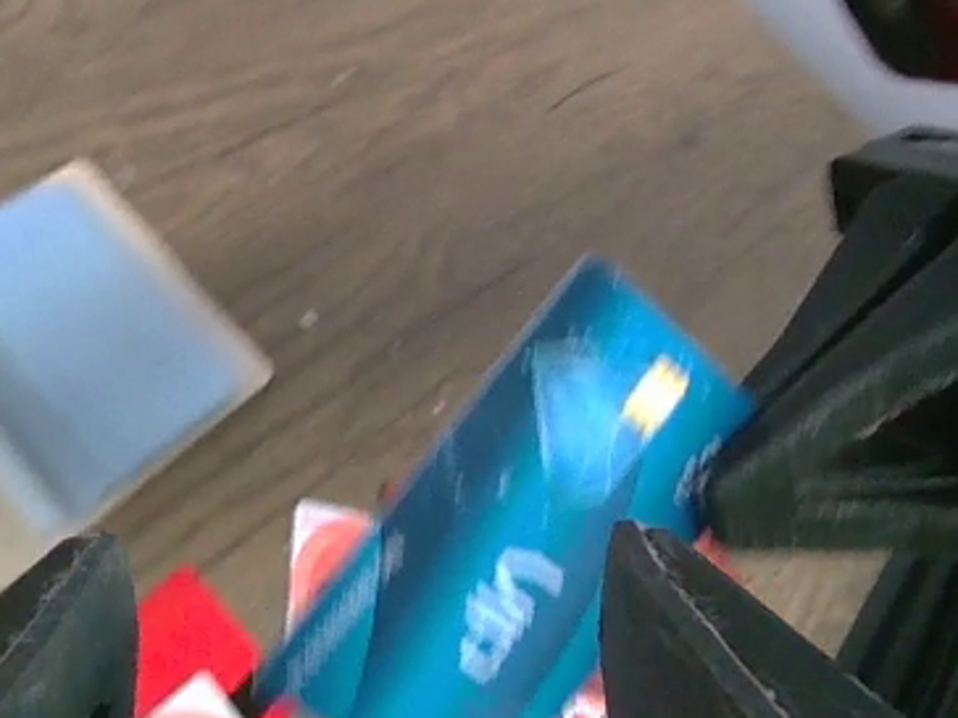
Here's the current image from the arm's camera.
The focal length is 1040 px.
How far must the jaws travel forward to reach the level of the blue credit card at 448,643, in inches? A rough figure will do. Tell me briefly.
Roughly 2 in ahead of the tips.

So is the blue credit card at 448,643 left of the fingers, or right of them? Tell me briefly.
right

